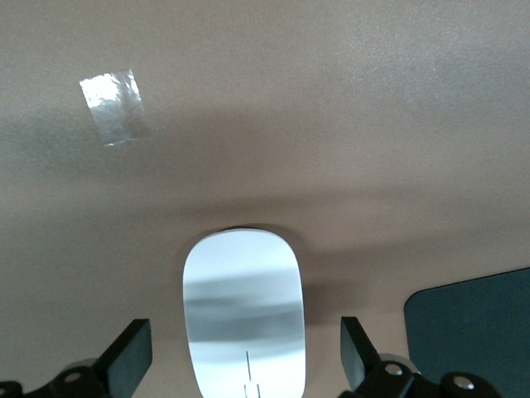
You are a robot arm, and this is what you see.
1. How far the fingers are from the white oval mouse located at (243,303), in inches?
0.5
